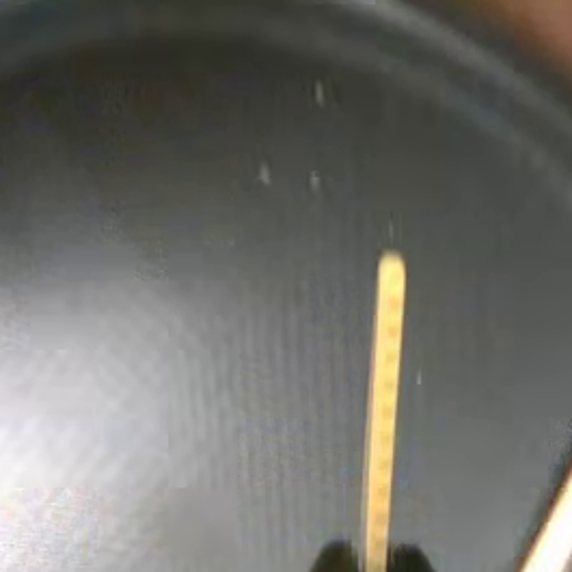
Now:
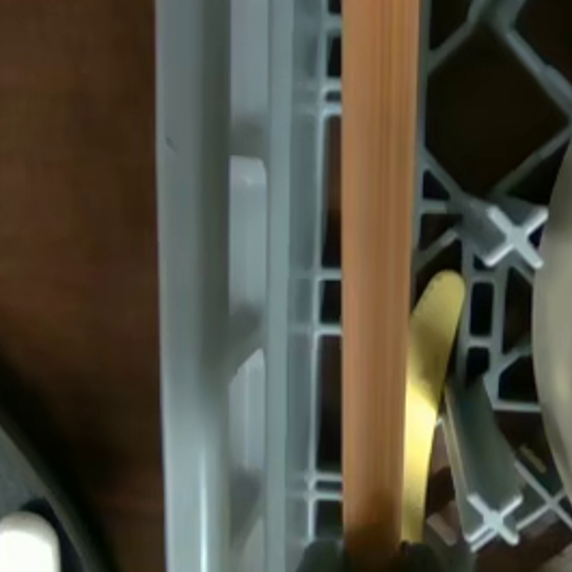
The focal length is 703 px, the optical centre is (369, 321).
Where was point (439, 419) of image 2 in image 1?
out of view
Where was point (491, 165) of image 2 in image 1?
out of view
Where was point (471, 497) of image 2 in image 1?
out of view
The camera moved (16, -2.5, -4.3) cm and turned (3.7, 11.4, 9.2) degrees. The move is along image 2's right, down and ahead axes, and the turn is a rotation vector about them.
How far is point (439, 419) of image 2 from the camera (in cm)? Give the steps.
Match in image 1: out of view, so can't triangulate
Estimated depth ≈ 19.5 cm
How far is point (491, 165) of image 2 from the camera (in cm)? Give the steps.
Match in image 1: out of view, so can't triangulate
Estimated depth ≈ 20.3 cm
